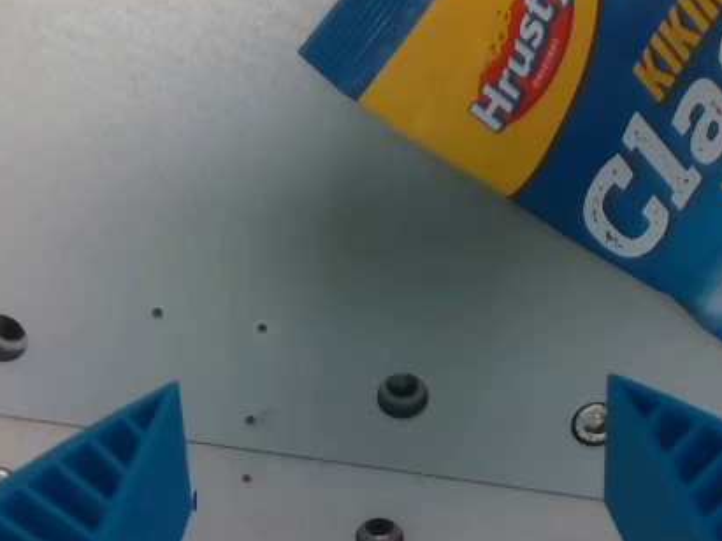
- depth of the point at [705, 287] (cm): 34
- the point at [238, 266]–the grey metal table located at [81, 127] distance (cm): 7
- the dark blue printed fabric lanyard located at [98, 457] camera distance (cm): Dark blue printed fabric lanyard not visible.
